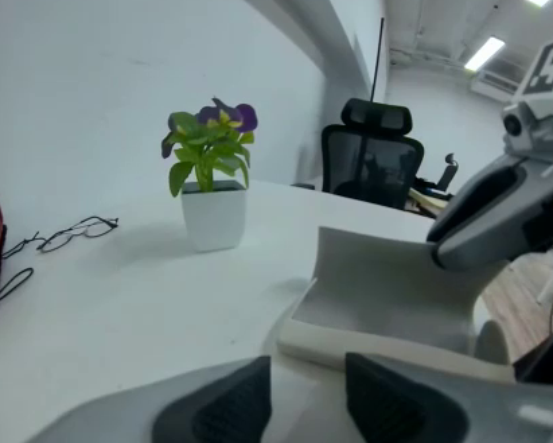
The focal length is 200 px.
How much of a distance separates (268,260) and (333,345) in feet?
0.406

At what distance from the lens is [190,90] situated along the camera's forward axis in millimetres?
438

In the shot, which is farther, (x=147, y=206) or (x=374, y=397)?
(x=147, y=206)

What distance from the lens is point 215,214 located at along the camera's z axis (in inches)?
7.98

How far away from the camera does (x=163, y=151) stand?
18.4cm

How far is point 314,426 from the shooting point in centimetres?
6.6

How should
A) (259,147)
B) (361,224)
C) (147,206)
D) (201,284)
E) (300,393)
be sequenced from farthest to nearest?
(259,147) > (147,206) > (361,224) > (201,284) > (300,393)

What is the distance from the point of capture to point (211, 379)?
71 mm

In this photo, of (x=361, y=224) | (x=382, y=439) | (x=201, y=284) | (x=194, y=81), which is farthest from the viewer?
(x=194, y=81)

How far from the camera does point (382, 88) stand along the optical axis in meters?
2.745

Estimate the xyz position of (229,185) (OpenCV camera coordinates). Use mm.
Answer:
(-58, -46, 254)

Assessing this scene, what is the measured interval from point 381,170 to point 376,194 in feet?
0.403

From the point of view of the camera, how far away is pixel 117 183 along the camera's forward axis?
0.352 meters

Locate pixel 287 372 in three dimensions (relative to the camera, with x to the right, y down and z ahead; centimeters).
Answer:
(0.4, 8.5, 9.5)

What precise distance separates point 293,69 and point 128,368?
1.020 meters

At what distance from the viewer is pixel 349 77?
1.429 metres

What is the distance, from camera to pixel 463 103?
8.704 ft

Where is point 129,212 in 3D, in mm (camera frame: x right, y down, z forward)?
(-261, -25, 331)

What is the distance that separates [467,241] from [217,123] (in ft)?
0.728

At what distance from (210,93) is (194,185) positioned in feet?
1.317

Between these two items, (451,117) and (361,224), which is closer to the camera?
(361,224)

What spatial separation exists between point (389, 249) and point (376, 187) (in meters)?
0.921

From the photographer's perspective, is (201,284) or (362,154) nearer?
(201,284)
